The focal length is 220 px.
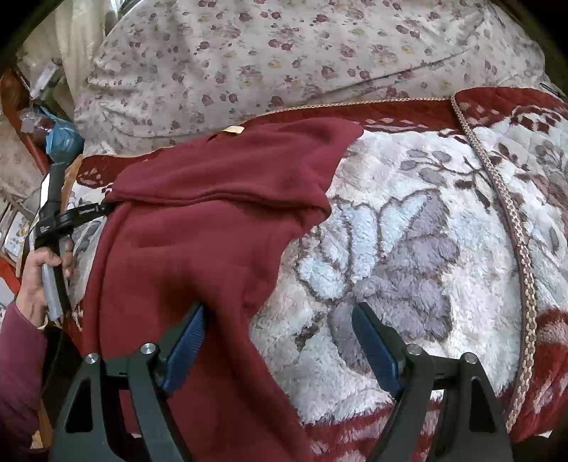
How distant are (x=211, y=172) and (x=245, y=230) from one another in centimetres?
10.6

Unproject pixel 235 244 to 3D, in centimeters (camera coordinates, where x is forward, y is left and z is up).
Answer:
(16.0, 3.3, 0.0)

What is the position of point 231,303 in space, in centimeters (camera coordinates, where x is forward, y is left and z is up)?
(12.5, 2.9, -3.5)

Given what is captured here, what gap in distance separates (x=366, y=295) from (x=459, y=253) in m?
0.084

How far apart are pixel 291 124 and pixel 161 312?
0.241 meters

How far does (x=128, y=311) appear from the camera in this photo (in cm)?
16.2

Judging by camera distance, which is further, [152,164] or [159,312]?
[152,164]

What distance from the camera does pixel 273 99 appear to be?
35.4 cm

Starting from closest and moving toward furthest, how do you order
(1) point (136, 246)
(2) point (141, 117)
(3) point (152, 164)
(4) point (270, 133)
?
(1) point (136, 246) < (4) point (270, 133) < (3) point (152, 164) < (2) point (141, 117)

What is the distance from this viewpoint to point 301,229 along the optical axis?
158 millimetres

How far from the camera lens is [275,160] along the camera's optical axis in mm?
203

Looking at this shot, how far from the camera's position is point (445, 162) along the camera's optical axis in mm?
176

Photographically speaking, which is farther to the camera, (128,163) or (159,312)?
(128,163)

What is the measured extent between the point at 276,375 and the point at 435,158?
25.8cm

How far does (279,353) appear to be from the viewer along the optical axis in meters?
0.130

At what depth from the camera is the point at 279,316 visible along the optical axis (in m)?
0.142

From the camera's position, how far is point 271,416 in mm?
104
